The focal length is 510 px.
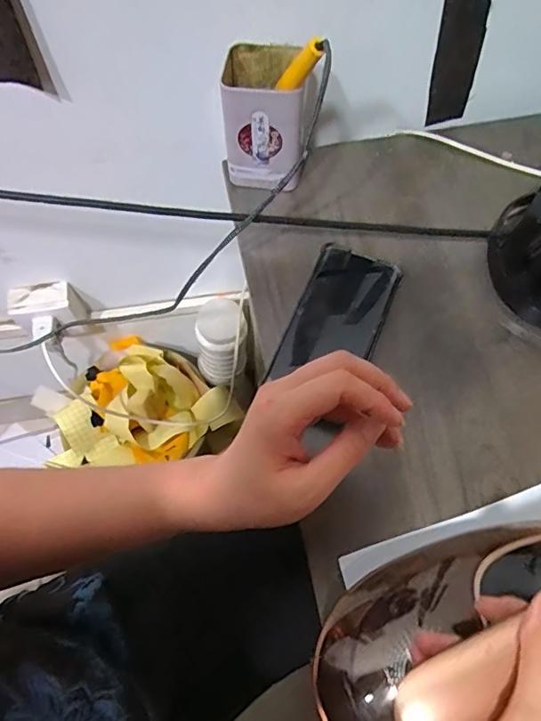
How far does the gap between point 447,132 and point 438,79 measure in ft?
0.21

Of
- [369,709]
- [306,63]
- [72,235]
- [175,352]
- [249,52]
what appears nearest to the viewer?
[369,709]

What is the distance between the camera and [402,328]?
459 millimetres

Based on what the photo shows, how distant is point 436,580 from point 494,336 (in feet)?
0.74

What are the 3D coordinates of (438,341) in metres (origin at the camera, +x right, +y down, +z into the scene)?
(0.150, -0.017, 0.457)

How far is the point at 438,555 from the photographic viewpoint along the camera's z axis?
0.35 meters

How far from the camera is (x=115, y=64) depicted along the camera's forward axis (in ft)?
1.57

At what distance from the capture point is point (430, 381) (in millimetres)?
439

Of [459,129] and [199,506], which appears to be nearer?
[199,506]

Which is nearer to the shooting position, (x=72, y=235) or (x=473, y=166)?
(x=473, y=166)

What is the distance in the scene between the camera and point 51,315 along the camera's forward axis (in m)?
0.73

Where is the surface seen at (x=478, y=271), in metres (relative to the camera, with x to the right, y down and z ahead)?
(0.199, -0.086, 0.487)

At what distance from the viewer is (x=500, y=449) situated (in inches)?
16.45

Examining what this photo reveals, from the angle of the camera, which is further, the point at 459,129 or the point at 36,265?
the point at 36,265

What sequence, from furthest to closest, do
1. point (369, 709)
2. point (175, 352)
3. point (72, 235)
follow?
point (175, 352), point (72, 235), point (369, 709)

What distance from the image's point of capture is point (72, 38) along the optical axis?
444 millimetres

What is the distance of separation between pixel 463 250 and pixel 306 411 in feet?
0.99

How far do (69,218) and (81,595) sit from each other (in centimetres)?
41.4

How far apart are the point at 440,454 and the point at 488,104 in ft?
1.35

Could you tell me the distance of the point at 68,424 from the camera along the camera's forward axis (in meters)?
0.86

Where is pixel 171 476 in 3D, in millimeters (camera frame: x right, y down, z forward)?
(-65, 76, 334)

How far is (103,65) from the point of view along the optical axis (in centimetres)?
47.3

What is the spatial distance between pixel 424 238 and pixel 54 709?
0.46 m
